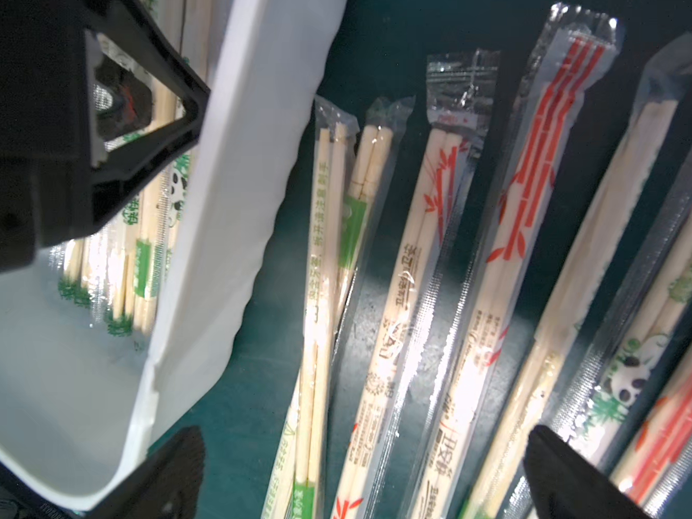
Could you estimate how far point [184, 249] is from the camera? about 9.8 cm
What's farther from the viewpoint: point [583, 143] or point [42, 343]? point [42, 343]
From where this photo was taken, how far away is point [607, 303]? about 11.6 cm
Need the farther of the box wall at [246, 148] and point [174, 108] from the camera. point [174, 108]
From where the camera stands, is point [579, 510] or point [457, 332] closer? point [579, 510]
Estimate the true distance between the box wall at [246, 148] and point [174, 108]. about 7.8 cm
